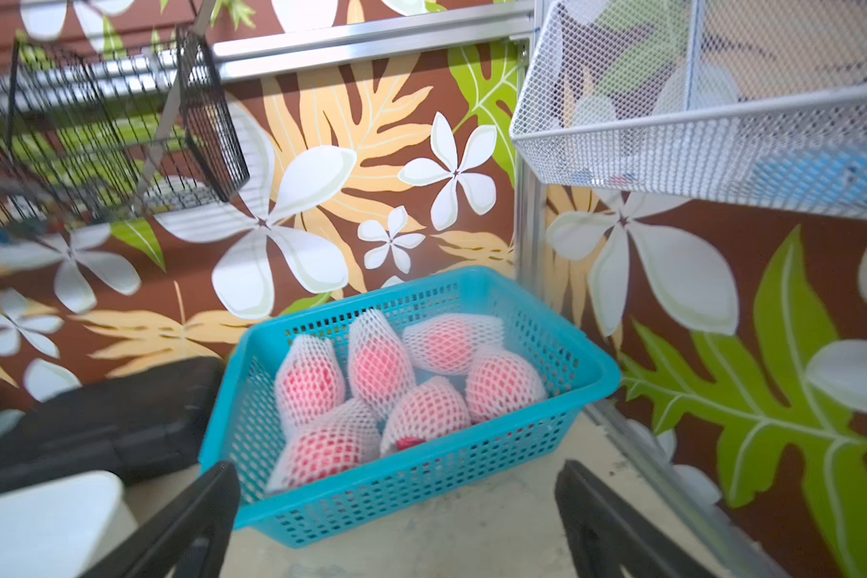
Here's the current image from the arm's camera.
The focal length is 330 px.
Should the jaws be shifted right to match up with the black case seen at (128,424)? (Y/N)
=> N
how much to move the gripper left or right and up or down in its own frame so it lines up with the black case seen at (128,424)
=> 0.297 meters to the left, 0.196 meters down
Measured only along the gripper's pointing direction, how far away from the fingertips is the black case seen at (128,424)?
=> 0.200 meters
